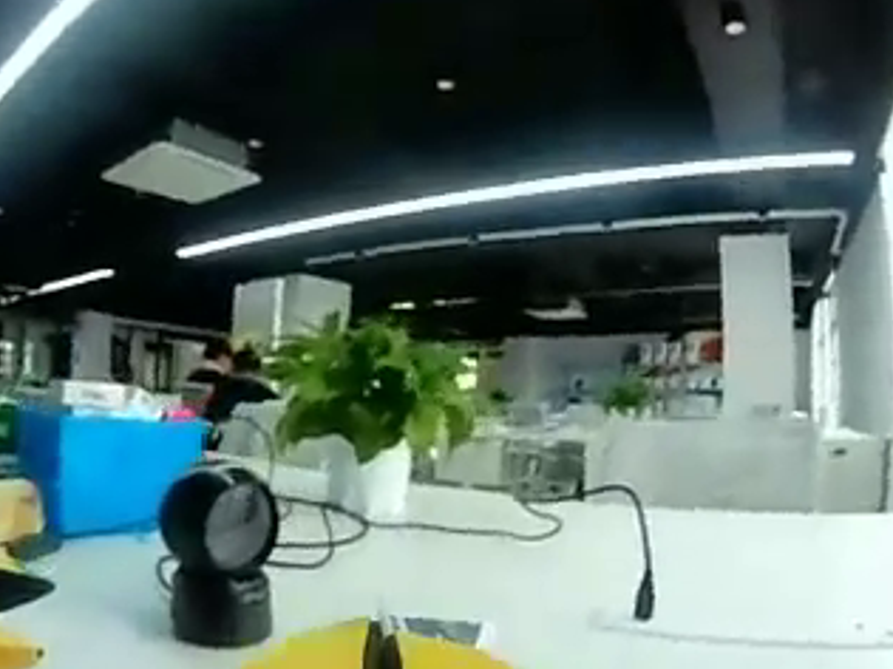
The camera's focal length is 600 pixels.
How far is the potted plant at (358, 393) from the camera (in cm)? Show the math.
Physical span ≈ 26.2 cm
Edges: (296, 341), (427, 450)
Span in pixels = √((427 - 296)² + (450 - 341)²) = 170 px
Distance = focal length · physical span / span in pixels = 600 · 26.2 / 170 = 92.5 cm
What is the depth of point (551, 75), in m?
3.06
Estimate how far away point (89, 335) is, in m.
5.31
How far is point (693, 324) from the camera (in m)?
5.29
